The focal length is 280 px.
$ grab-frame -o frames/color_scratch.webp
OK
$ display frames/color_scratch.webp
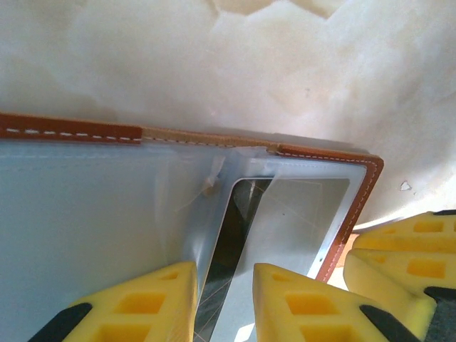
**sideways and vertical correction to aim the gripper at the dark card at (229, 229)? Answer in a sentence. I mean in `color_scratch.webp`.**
To face the dark card at (229, 229) head-on, the hand should translate 0.1 centimeters right and 1.6 centimeters up.

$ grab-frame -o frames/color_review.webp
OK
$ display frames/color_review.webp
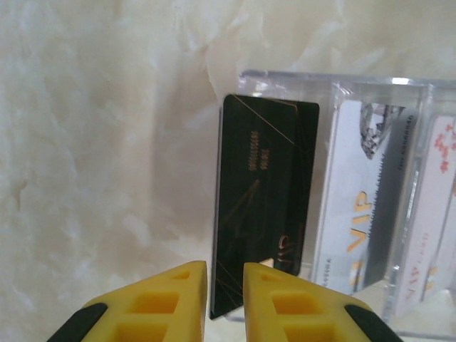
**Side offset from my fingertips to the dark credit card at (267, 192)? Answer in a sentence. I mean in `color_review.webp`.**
Compared with the fingertips, the dark credit card at (267, 192) sits off to the side by 1.6 centimeters right.

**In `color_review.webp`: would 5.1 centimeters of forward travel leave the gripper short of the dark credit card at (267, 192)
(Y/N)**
N

